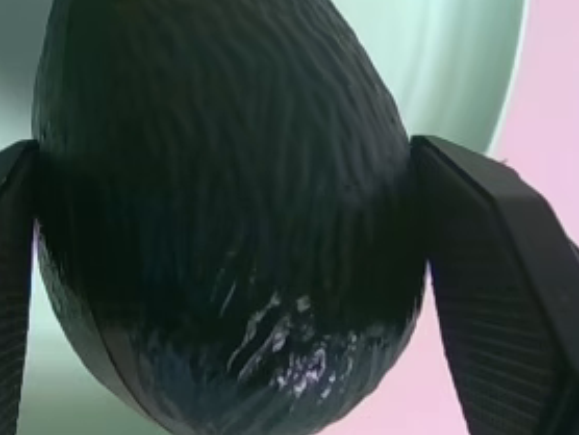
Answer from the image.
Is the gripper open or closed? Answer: The gripper is partly open, with its fingers on either side of a dark, rounded object.
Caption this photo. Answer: Dark avocado between gripper fingers
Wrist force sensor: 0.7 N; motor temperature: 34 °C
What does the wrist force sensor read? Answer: The wrist force sensor reads 0.7 N.
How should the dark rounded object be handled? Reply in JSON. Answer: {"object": "dark rounded object", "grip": "gentle, from both sides", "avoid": "squeezing hard or dropping"}
Report the point-to-point distance between the dark green avocado @ [225, 225] and the spot at pixel [278, 90]. Tell me briefly. Answer: 0.017 m or so.
